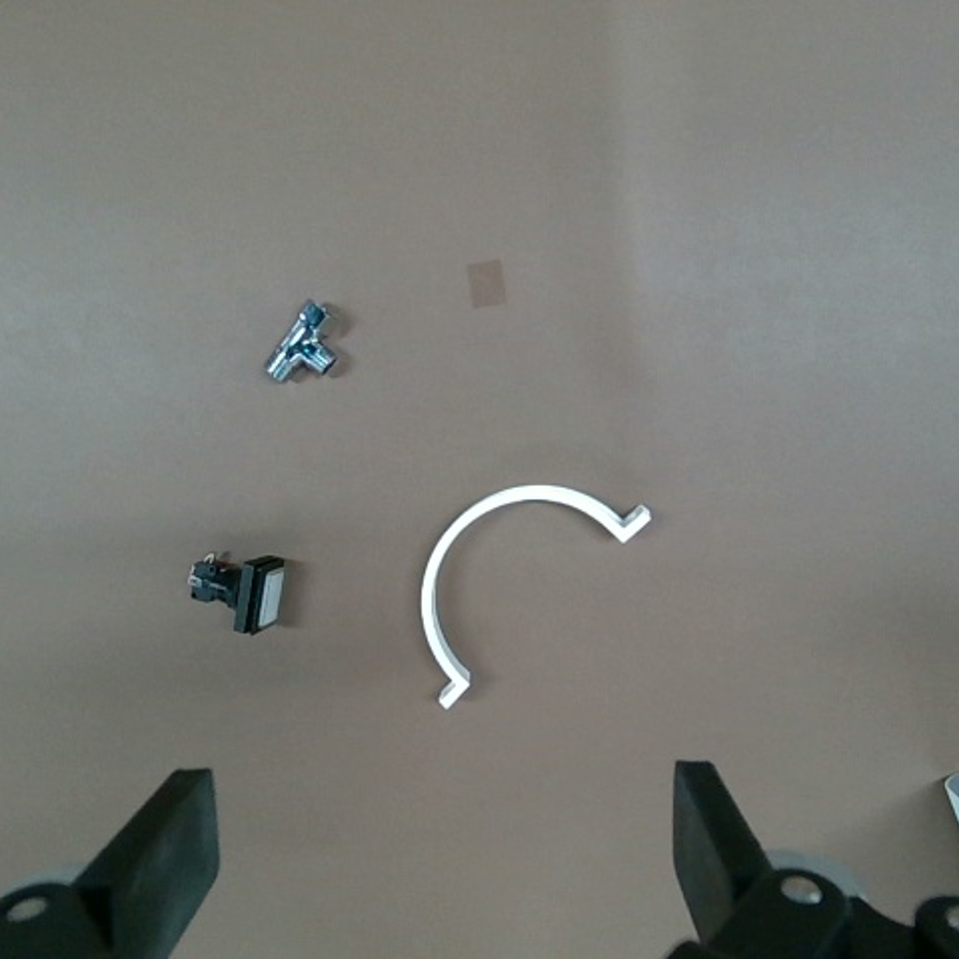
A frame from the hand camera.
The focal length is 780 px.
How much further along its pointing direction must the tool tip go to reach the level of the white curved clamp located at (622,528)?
Around 0.368 metres.
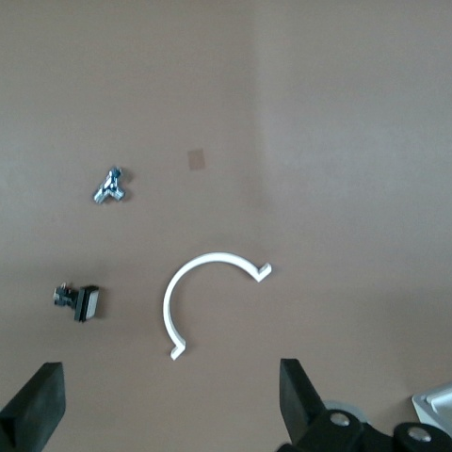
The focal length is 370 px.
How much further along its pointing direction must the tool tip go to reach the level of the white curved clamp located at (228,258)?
Around 0.376 metres.
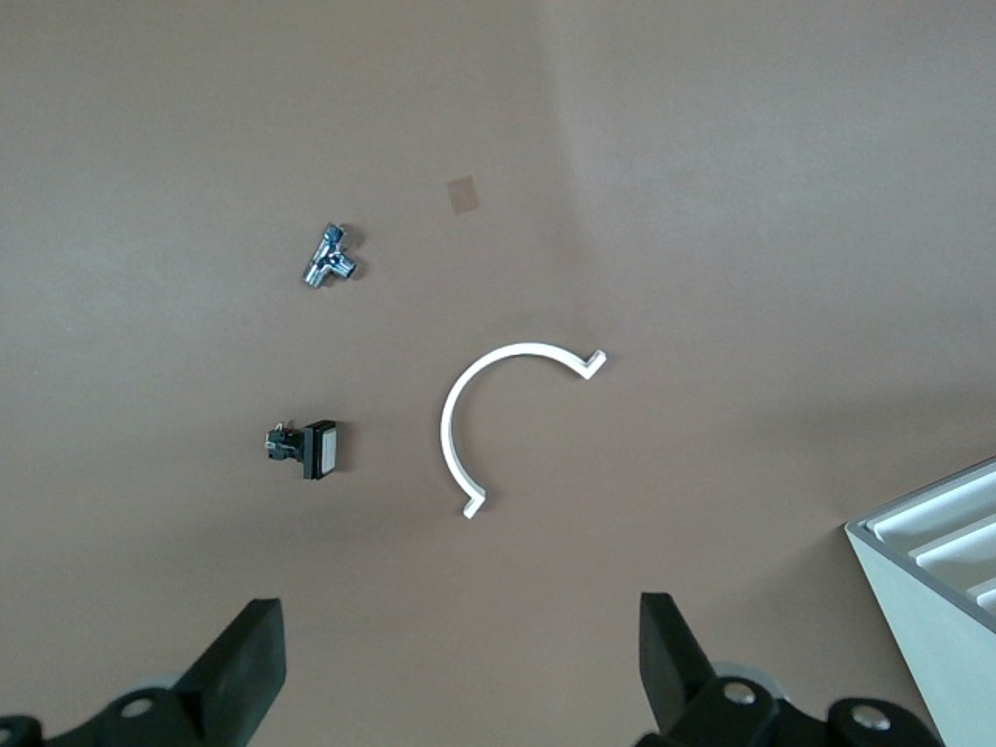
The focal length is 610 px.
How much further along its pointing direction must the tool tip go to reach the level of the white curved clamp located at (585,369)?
Around 0.388 metres.
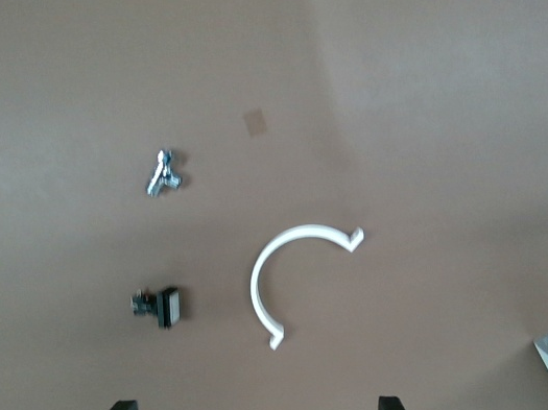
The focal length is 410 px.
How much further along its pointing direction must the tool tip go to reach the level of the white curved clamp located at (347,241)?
Around 0.362 metres.
